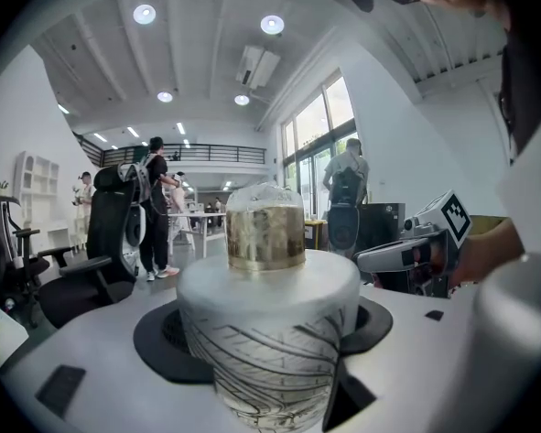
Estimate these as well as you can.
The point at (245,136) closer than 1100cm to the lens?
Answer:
Yes.
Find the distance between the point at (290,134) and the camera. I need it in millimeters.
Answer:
4773mm.
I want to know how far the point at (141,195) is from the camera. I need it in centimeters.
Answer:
112.2cm.
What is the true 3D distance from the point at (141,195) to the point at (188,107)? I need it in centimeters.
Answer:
616.2cm.
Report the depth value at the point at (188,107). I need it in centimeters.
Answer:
453.9cm.
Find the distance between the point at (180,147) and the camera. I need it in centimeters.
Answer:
503.7cm.
